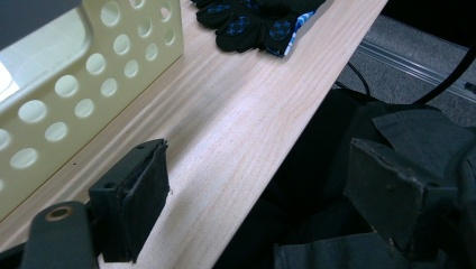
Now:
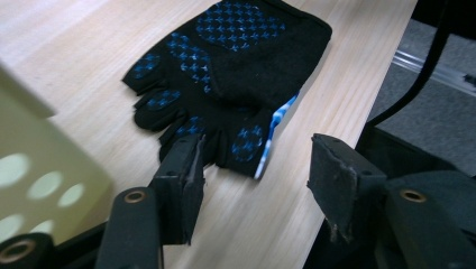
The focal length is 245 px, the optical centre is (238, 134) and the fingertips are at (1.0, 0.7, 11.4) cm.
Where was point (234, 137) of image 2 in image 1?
[271, 26]
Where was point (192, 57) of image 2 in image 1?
out of view
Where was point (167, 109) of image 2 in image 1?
[222, 13]
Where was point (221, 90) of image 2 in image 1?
[262, 1]
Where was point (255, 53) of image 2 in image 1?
out of view
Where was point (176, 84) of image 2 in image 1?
[227, 1]
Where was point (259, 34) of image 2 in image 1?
out of view
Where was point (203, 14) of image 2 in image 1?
out of view
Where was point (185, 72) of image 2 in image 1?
out of view
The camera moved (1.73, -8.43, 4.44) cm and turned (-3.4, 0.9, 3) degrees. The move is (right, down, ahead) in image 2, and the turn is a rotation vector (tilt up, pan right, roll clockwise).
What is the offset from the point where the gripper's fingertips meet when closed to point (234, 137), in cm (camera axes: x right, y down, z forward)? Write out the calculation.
Same point in image 1: (271, 26)
Lens distortion: small
With the camera's turn undone = (271, 26) rotated by (3.4, -0.9, -3) degrees = (262, 7)
Disparity in y = 7 − 137 = -130 px
Pixels from centre = 7 − 134 = -127 px
Depth = (focal length × move down − pixels from centre × move ahead) ÷ disparity = (245 × (-8.43) − (-127) × 4.44) ÷ (-130) = (-2065.35 − (-563.88)) ÷ (-130) = -1501.47 ÷ (-130) = 11.5 cm
Right of the camera = (x − centre x) × depth ÷ focal length = (234 − 238) × 11.5 ÷ 245 = -0.2 cm
Down from the camera = (y − centre y) × depth ÷ focal length = (137 − 134) × 11.5 ÷ 245 = 0.1 cm
Offset = (right, down, depth) − fingertips = (-0.2, 0.1, 11.5) − (1.0, 0.7, 11.4) = (-1.2, -0.6, 0.1) cm
If I closed now, would that point be between the fingertips? yes
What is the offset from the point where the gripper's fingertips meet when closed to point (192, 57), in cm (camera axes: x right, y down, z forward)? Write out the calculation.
Same point in image 1: out of view, so can't triangulate
Estimated depth ≈ 13.8 cm
Right of the camera = (x − centre x) × depth ÷ focal length = (192 − 238) × 13.8 ÷ 245 = -2.6 cm
Down from the camera = (y − centre y) × depth ÷ focal length = (57 − 134) × 13.8 ÷ 245 = -4.3 cm
Offset = (right, down, depth) − fingertips = (-2.6, -4.3, 13.8) − (1.0, 0.7, 11.4) = (-3.6, -5.0, 2.4) cm
If I closed now, would that point be between the fingertips? no
